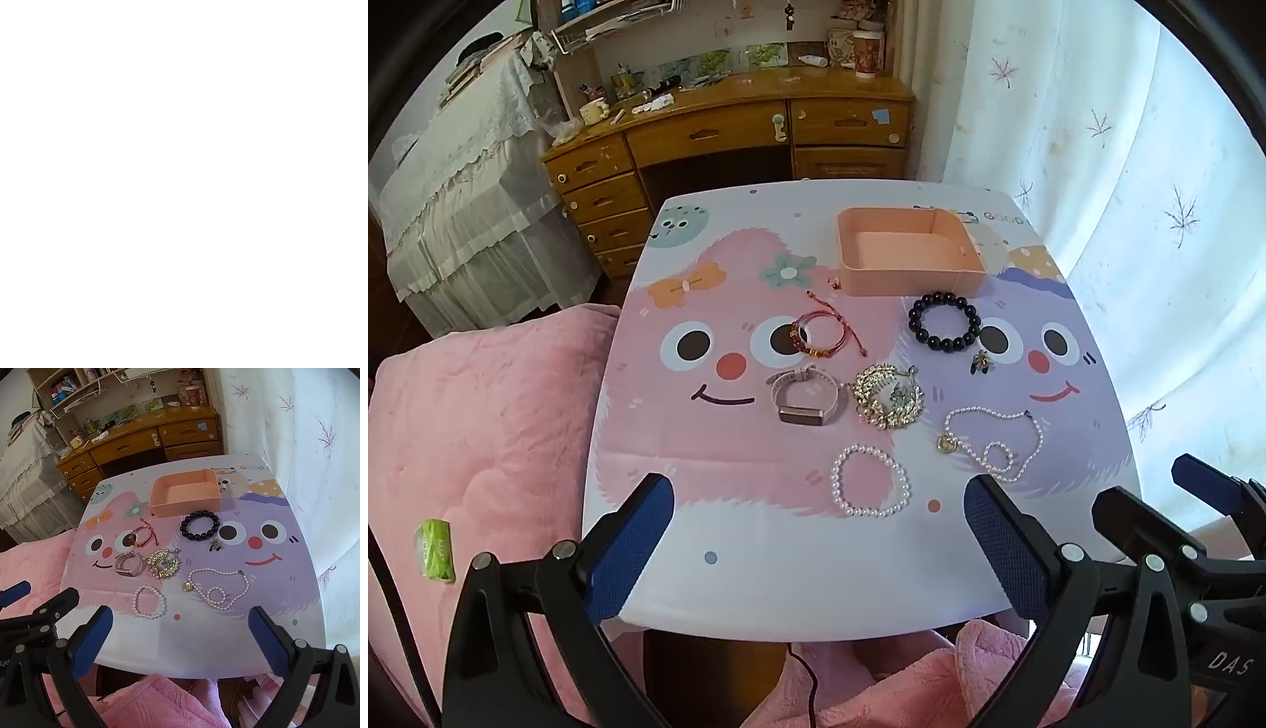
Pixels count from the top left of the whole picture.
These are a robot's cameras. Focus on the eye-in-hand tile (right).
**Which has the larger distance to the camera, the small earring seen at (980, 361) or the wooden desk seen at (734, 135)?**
The wooden desk

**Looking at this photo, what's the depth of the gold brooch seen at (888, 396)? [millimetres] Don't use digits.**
Three hundred forty-six millimetres

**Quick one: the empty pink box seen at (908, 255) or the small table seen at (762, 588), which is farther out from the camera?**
The empty pink box

